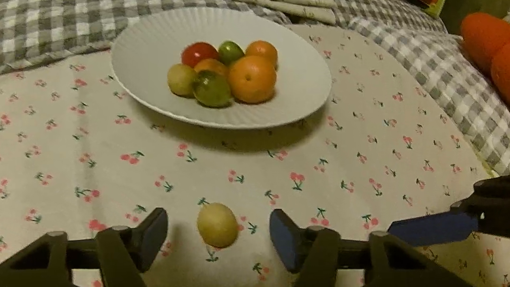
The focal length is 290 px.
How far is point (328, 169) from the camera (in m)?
0.23
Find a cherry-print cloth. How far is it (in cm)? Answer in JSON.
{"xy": [26, 156], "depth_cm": 20.1}
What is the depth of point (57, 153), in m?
0.21
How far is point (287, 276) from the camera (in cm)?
16.9
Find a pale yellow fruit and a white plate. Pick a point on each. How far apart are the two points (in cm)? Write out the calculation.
Pale yellow fruit: pixel (217, 224), depth ≈ 17.3 cm
White plate: pixel (153, 37), depth ≈ 29.0 cm
Offset across the image ≈ 17.5 cm
Depth offset = 29.0 − 17.3 = 11.7 cm
Straight-line distance = √(offset across the image² + depth offset²) = √(17.5² + 11.7²) = 21.1 cm
